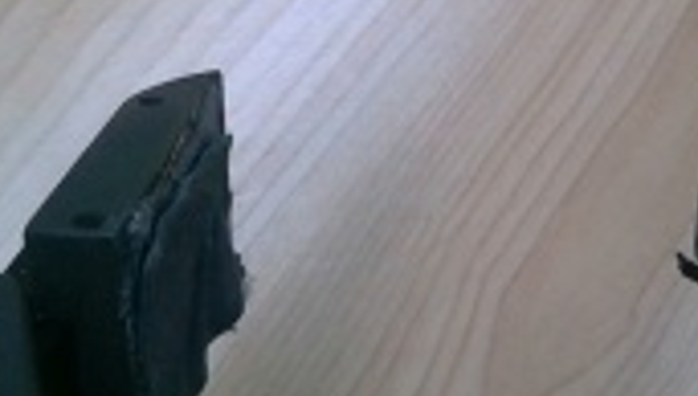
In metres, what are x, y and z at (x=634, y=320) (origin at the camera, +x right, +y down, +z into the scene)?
(0.052, 0.022, 0.161)

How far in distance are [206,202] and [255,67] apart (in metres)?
0.081

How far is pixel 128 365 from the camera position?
7.5cm

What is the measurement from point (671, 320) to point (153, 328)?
11.4cm

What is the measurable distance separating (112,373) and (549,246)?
0.105m

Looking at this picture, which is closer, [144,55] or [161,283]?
[161,283]

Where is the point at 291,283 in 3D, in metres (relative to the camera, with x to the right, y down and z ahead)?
(-0.010, 0.015, 0.155)

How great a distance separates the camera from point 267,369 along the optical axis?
15.0cm

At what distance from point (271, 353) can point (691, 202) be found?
0.280 ft

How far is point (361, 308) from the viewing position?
155 millimetres

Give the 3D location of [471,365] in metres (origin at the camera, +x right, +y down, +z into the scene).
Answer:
(0.021, 0.029, 0.155)

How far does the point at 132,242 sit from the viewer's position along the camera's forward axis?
0.074 meters

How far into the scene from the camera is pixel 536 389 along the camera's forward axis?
15.5 cm

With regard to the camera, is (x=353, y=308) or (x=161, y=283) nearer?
(x=161, y=283)

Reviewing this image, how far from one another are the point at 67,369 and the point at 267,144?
9.0 cm

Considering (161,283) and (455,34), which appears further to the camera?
(455,34)

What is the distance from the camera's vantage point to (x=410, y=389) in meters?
0.152

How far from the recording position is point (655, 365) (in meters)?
0.159

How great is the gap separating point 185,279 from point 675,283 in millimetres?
110

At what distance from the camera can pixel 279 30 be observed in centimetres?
16.9

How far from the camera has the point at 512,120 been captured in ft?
0.559
